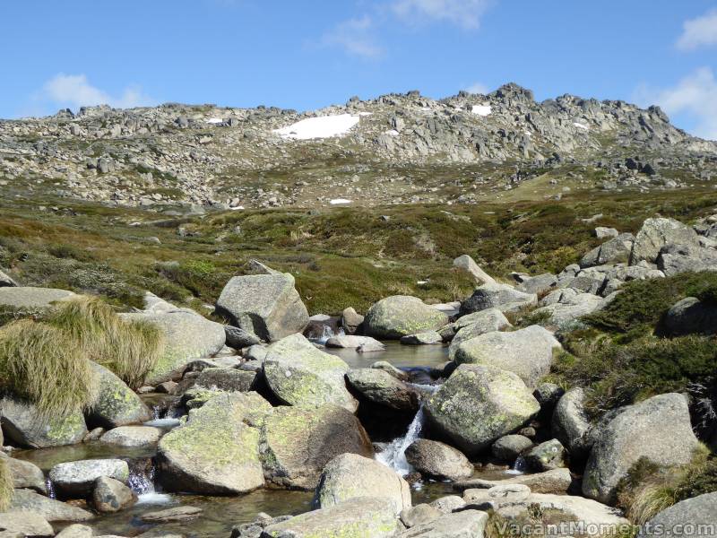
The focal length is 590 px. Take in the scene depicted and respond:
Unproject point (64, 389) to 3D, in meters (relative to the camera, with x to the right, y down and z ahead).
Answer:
(-6.67, 2.74, 13.30)

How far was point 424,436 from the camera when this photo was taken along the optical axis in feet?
46.3

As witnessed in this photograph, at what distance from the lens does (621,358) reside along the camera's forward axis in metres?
13.8

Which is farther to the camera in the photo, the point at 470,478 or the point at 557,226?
the point at 557,226

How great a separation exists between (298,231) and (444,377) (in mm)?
50355

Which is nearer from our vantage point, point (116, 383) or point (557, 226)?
point (116, 383)

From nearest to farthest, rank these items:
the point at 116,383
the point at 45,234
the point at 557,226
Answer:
the point at 116,383 < the point at 45,234 < the point at 557,226

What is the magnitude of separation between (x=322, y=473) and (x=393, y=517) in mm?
2112

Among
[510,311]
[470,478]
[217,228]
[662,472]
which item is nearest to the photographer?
[662,472]

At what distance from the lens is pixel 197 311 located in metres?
29.1

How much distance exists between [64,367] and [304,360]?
5.90 m

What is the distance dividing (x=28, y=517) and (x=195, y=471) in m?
2.92

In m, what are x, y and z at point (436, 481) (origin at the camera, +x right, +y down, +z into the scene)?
(1.64, 4.49, 12.36)

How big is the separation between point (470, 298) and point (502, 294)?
204 cm

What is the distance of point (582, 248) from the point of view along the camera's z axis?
169 feet

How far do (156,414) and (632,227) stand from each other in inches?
2084

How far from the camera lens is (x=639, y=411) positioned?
10.6 m

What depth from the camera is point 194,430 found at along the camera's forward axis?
12.1 m

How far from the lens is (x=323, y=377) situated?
15.3 metres

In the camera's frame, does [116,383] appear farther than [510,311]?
No

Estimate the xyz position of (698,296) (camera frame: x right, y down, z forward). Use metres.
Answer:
(9.32, 0.75, 16.05)

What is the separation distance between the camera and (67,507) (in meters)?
10.3

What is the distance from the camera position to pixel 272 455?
12.0 meters
